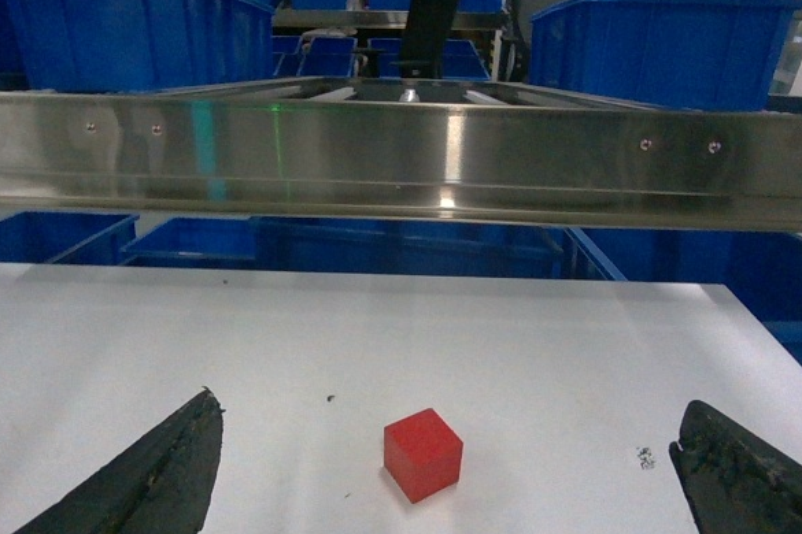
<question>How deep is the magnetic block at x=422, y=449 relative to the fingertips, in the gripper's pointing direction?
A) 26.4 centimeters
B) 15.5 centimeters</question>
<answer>B</answer>
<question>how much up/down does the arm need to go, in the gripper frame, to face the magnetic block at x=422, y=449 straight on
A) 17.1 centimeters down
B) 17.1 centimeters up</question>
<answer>A</answer>
